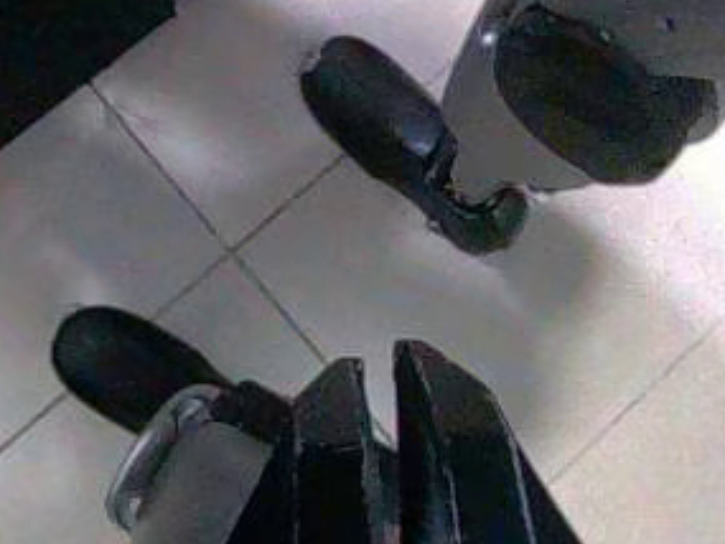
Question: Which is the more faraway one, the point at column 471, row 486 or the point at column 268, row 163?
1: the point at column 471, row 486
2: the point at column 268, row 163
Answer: 2

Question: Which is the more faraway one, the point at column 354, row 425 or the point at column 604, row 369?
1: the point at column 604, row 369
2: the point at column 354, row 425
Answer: 1

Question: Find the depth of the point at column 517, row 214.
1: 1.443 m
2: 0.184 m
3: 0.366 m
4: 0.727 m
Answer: 4

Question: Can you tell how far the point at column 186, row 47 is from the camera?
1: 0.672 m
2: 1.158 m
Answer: 1

